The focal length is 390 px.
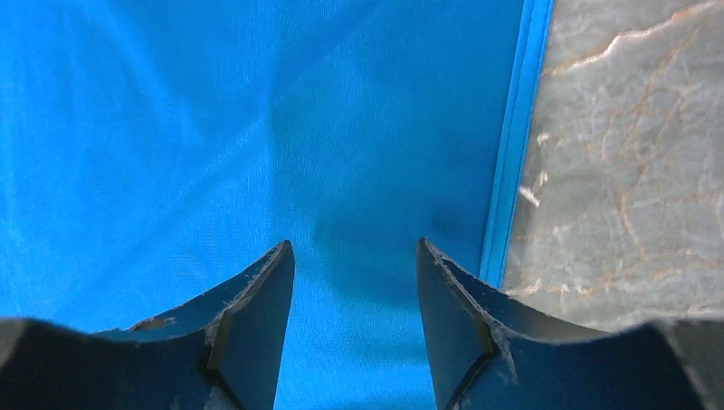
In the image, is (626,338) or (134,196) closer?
(626,338)

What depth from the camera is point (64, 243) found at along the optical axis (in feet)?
0.673

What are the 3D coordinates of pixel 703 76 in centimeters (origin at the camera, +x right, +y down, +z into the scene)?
(10.8, -4.1, 12.4)

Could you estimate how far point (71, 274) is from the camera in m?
0.208

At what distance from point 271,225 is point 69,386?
13.3 centimetres

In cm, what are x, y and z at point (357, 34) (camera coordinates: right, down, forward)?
(-0.2, -6.5, 14.9)

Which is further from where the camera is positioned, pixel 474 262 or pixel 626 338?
pixel 474 262

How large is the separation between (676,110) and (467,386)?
0.115 meters

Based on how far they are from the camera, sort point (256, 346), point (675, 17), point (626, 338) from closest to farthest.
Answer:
point (626, 338) < point (256, 346) < point (675, 17)

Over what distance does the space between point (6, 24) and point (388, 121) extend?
19.8cm

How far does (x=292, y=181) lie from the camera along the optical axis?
0.165 m

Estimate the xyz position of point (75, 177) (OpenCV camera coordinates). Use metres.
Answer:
(-0.146, -0.014, 0.196)

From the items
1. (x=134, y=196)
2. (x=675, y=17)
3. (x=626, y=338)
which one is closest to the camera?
(x=626, y=338)

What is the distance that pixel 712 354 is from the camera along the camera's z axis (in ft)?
0.108

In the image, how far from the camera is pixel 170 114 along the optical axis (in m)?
0.175

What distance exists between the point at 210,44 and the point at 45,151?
0.368ft

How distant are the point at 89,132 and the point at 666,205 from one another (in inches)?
9.68

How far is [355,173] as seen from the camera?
0.158m

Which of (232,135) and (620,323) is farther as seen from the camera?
(232,135)

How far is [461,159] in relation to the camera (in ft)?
0.479

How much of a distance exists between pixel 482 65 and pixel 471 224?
0.058 meters

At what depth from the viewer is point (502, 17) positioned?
13.5 centimetres

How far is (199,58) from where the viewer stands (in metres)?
0.166
